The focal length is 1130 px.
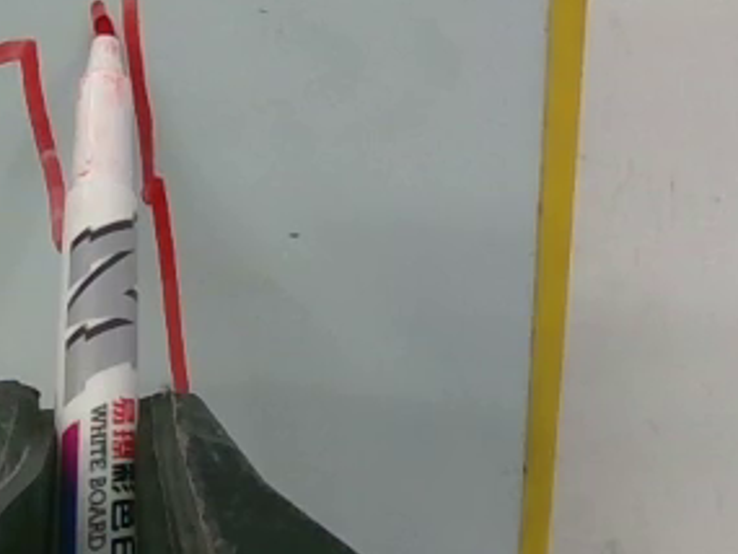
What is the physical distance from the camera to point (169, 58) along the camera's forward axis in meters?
0.17

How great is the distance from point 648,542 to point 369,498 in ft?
0.50

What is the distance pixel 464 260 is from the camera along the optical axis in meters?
0.21

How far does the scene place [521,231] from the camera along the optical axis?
207mm

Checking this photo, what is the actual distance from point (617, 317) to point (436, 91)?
0.20m

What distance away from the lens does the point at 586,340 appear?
0.37m

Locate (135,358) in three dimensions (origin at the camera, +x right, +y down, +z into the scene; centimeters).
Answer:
(-2.8, 1.0, 13.1)

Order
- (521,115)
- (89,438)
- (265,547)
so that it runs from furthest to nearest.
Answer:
(521,115) > (89,438) > (265,547)

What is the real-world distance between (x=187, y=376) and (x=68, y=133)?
5.0 cm

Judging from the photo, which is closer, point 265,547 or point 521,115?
point 265,547

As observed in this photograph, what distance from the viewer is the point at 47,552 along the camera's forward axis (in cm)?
11.1

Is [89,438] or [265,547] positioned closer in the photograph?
[265,547]

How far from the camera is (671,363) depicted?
0.38 metres

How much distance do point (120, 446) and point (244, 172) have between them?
0.07 meters

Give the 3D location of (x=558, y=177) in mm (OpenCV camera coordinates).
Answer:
(31, -17, 205)

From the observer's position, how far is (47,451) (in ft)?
0.38

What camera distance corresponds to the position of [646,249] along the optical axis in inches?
15.33

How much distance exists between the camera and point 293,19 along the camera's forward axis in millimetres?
177

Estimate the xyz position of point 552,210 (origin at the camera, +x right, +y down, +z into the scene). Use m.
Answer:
(0.031, -0.012, 0.208)

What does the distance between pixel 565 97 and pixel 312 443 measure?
0.08 meters

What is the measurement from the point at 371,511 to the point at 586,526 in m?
0.14

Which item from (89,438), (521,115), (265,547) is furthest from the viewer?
(521,115)
